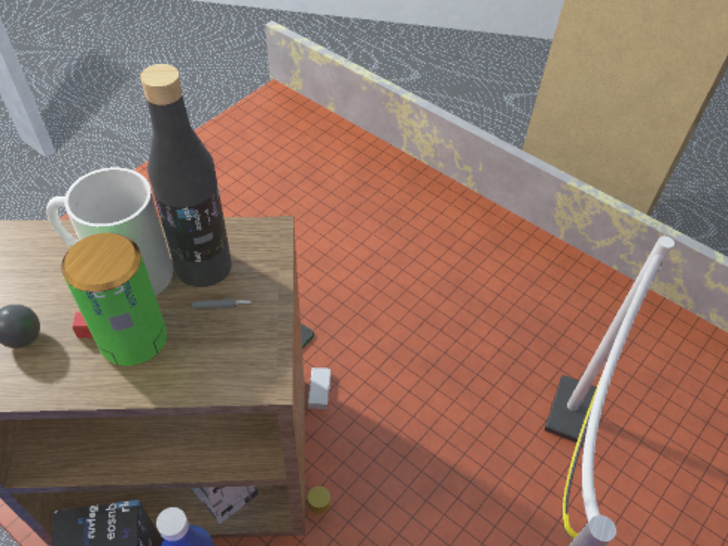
(1) How far does the ball at (15, 326) sit from the bottle at (185, 183)?
A) 98mm
B) 45mm
C) 211mm
Solution: C
(2) How far does the block at (319, 389) sit from the mug at (110, 206)?
A) 458mm
B) 1555mm
C) 844mm
Solution: A
(3) How far does the surface at (288, 524) sit from the surface at (294, 494)?
A) 224mm
B) 130mm
Solution: B
